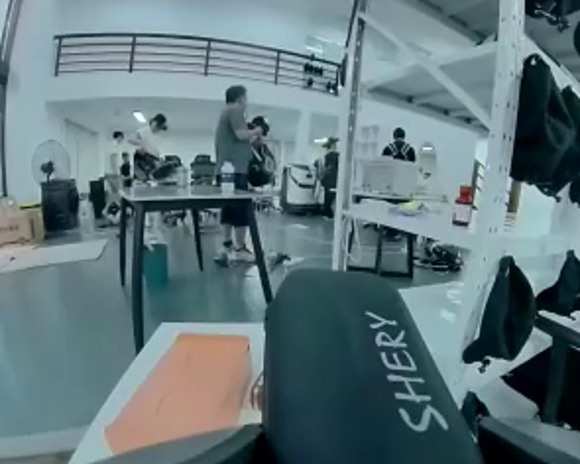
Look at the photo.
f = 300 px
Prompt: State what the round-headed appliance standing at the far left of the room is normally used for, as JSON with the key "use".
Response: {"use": "moving air to cool people or a room"}

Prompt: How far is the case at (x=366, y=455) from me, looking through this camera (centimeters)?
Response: 6.7 centimetres.

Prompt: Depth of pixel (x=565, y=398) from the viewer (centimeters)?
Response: 63.9 centimetres.

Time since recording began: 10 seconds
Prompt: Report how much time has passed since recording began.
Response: 10 seconds

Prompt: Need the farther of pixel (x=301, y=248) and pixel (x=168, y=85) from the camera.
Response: Pixel (x=168, y=85).

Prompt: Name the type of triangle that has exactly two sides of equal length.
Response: An isosceles triangle

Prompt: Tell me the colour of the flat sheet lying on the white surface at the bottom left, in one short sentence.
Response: The flat sheet is orange.

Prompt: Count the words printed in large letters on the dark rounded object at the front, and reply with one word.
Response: One

